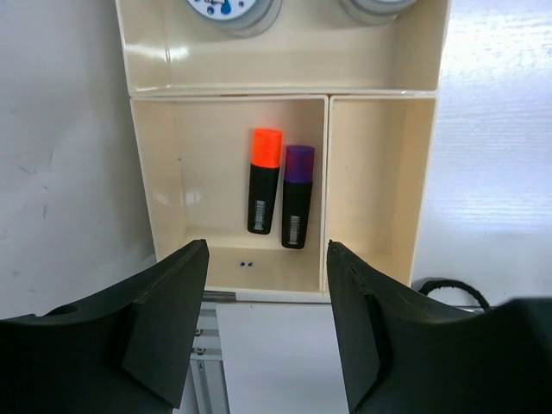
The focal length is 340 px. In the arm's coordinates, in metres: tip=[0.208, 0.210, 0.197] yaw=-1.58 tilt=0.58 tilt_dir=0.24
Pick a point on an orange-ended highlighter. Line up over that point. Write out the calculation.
Orange-ended highlighter: at (267, 140)
Spot straight below the gripper: (300, 170)
Gap right in the image ~ -0.030 m
Gap up in the image ~ 0.027 m
Image right, in the arm's axes = (cos(yaw), sin(yaw)) = (cos(-1.58), sin(-1.58)) = (-0.009, -1.000)
Image up, in the arm's axes = (-sin(yaw), cos(yaw)) = (1.000, -0.009)
Move = gap right * image right + gap up * image up = -0.030 * (-0.009, -1.000) + 0.027 * (1.000, -0.009) = (0.027, 0.030) m
Goal = tip + move = (0.208, 0.210) + (0.027, 0.030) = (0.235, 0.240) m
Distance to move = sqrt(0.027**2 + 0.030**2) = 0.040 m
Lined up to begin with (within 0.02 m)? 0.040 >= 0.02, so no
